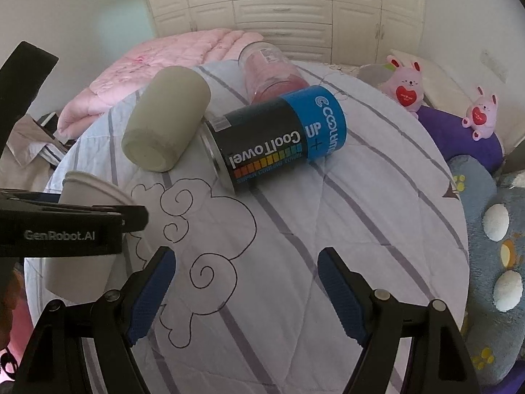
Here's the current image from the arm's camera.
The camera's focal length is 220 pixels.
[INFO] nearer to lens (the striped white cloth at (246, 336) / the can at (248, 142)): striped white cloth
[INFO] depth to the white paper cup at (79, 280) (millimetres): 118
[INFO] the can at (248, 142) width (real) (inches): 2
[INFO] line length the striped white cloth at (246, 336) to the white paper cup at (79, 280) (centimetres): 12
